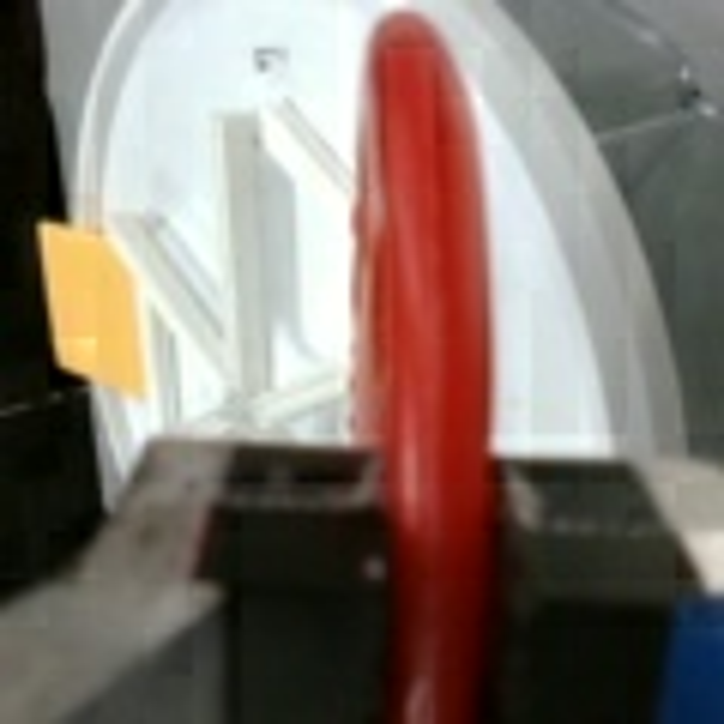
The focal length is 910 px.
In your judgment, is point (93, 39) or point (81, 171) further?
point (93, 39)

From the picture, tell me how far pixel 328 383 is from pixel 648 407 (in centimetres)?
8.8

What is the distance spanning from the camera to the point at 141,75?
1.036ft

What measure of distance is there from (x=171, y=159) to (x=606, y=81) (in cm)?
14.7

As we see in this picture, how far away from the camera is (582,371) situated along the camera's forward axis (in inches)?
7.43

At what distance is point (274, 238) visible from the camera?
26.5 cm

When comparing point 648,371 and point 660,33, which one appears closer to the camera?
point 648,371

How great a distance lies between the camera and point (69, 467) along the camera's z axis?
772mm

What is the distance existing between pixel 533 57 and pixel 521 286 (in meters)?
0.05

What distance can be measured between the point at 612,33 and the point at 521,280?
0.336 feet

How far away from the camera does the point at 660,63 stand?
10.01 inches

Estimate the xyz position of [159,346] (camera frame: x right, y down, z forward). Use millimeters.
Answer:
(-86, -16, 341)

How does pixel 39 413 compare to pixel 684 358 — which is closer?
pixel 684 358

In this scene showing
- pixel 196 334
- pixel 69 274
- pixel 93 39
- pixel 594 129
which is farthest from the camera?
pixel 93 39

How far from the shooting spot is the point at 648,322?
0.603ft

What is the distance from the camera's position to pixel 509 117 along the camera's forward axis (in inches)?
7.35

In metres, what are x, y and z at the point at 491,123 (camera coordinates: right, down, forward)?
(0.021, -0.056, 0.191)

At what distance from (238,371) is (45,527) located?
0.56 meters

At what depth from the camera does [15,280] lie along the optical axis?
0.68m

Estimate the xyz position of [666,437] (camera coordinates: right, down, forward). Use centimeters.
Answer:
(5.6, 0.9, 18.6)

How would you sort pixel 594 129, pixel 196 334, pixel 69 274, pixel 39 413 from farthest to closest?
pixel 39 413, pixel 69 274, pixel 196 334, pixel 594 129

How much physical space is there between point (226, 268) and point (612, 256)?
4.80 inches

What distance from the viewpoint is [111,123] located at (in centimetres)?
33.4
